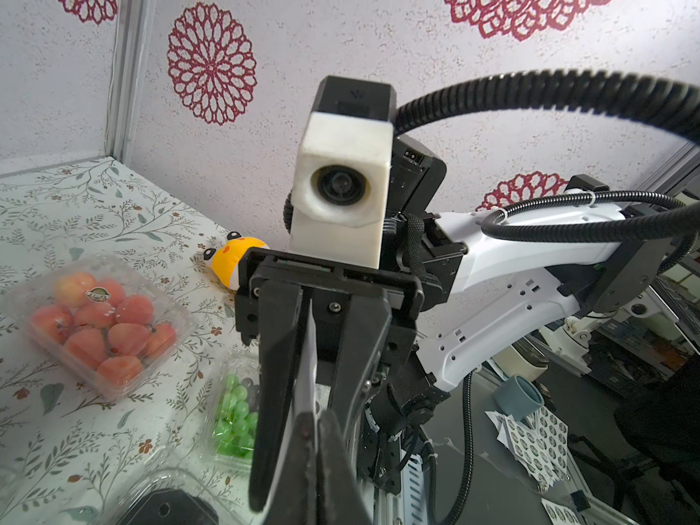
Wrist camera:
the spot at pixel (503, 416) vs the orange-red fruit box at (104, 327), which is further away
spot at pixel (503, 416)
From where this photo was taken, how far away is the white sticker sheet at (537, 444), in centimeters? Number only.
68.6
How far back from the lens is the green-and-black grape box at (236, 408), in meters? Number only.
0.348
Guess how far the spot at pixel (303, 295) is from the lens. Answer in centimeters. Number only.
12.9
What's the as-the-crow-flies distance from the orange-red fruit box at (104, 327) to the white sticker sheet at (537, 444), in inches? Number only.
33.0
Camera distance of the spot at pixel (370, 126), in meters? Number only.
0.106
